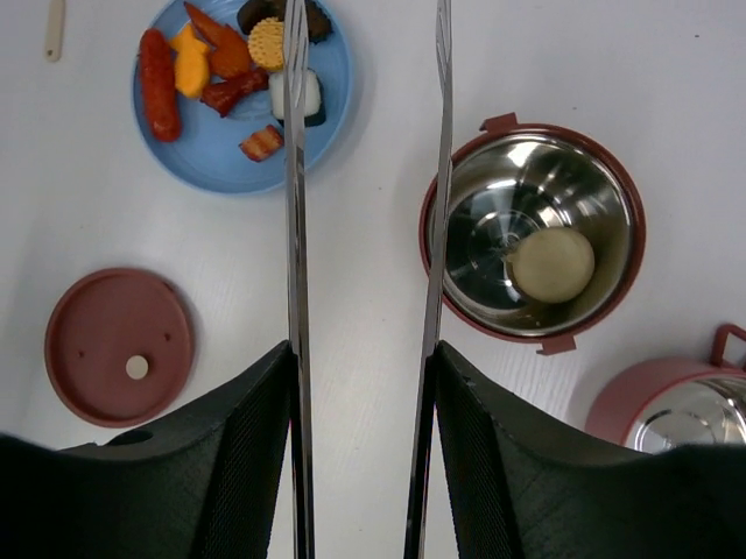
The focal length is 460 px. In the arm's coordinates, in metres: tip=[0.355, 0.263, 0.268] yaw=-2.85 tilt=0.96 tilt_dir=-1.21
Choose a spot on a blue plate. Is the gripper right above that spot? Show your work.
Blue plate: pixel (205, 157)
Where the gripper would land: (395, 329)
Offset right in the image: about -0.173 m
Offset up in the image: about 0.155 m
Image right, in the arm's axes = (cos(yaw), sin(yaw)) = (cos(-2.85), sin(-2.85)) = (-0.958, -0.287)
Image up, in the arm's axes = (-sin(yaw), cos(yaw)) = (0.287, -0.958)
Move = offset right * image right + offset up * image up = -0.173 * (-0.958, -0.287) + 0.155 * (0.287, -0.958) = (0.210, -0.099) m
Target = tip + move = (0.355, 0.263) + (0.210, -0.099) = (0.565, 0.164) m
Length of the move = sqrt(0.210^2 + (-0.099)^2) = 0.232 m
Lined up (within 0.02 m)? 0.232 >= 0.02, so no
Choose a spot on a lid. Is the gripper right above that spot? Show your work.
Lid: pixel (120, 337)
Where the gripper would land: (395, 329)
Offset right in the image: about -0.254 m
Offset up in the image: about -0.008 m
Image right, in the arm's axes = (cos(yaw), sin(yaw)) = (cos(-2.85), sin(-2.85)) = (-0.958, -0.287)
Image up, in the arm's axes = (-sin(yaw), cos(yaw)) = (0.287, -0.958)
Move = offset right * image right + offset up * image up = -0.254 * (-0.958, -0.287) + (-0.008) * (0.287, -0.958) = (0.241, 0.081) m
Target = tip + move = (0.355, 0.263) + (0.241, 0.081) = (0.596, 0.344) m
Length of the move = sqrt(0.241^2 + 0.081^2) = 0.254 m
Lined up (within 0.02 m)? 0.254 >= 0.02, so no
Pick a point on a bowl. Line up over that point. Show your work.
Bowl: pixel (527, 179)
Where the gripper would land: (395, 329)
Offset right in the image: about 0.107 m
Offset up in the image: about 0.119 m
Image right, in the arm's axes = (cos(yaw), sin(yaw)) = (cos(-2.85), sin(-2.85)) = (-0.958, -0.287)
Image up, in the arm's axes = (-sin(yaw), cos(yaw)) = (0.287, -0.958)
Move = offset right * image right + offset up * image up = 0.107 * (-0.958, -0.287) + 0.119 * (0.287, -0.958) = (-0.068, -0.145) m
Target = tip + move = (0.355, 0.263) + (-0.068, -0.145) = (0.287, 0.118) m
Length of the move = sqrt((-0.068)^2 + (-0.145)^2) = 0.160 m
Lined up before moving (within 0.02 m)? 0.160 >= 0.02, so no
